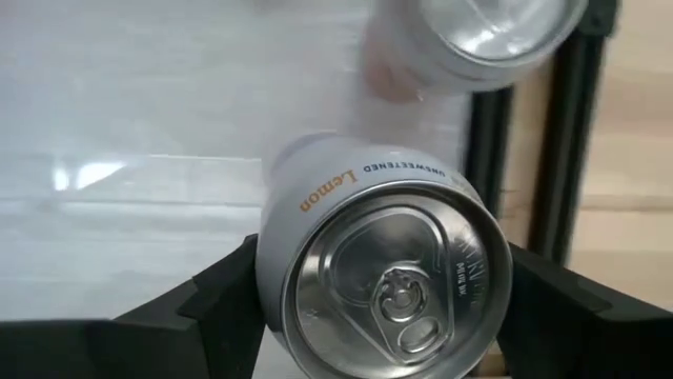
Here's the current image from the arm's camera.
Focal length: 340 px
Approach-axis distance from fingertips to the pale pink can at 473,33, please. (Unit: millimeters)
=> 41 mm
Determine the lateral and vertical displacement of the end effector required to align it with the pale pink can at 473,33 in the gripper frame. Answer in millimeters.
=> right by 37 mm, then up by 66 mm
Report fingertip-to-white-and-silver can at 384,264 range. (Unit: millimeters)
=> 34 mm
